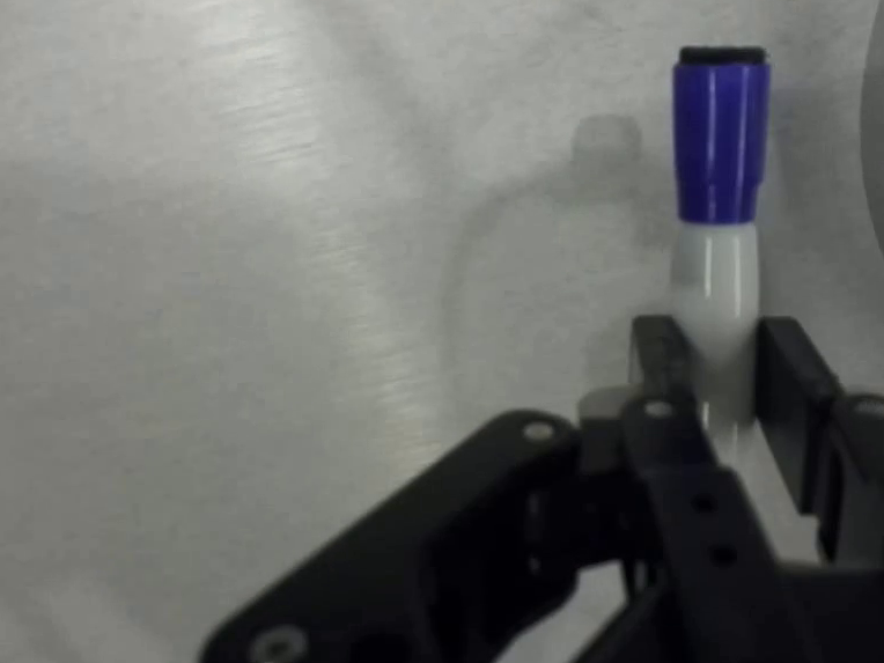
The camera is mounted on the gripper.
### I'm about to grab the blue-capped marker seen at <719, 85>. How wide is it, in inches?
0.6 in

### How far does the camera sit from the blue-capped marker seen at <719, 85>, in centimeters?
15.7 cm

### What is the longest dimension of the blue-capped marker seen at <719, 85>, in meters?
0.082 m

